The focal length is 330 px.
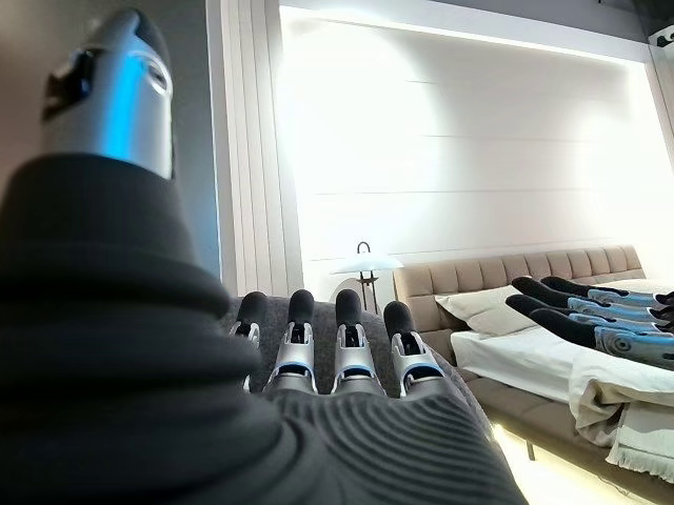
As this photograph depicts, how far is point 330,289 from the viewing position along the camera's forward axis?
1.90 metres

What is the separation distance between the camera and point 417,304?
6.595ft

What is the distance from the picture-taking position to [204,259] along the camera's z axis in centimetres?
92.5

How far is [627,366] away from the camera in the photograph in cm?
101.7
